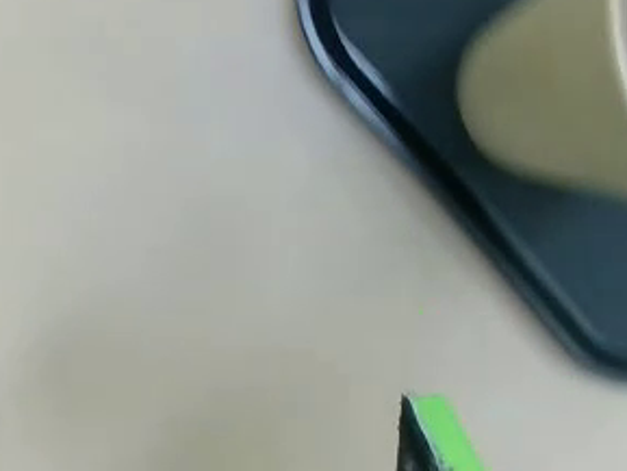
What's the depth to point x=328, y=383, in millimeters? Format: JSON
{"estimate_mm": 315}

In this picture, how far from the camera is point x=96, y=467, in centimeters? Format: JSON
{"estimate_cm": 30.7}

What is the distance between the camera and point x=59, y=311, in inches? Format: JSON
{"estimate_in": 11.7}

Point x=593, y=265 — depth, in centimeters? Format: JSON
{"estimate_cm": 31.8}

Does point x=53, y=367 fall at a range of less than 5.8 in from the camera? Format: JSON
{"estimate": false}

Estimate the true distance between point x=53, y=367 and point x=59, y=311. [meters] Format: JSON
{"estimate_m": 0.024}

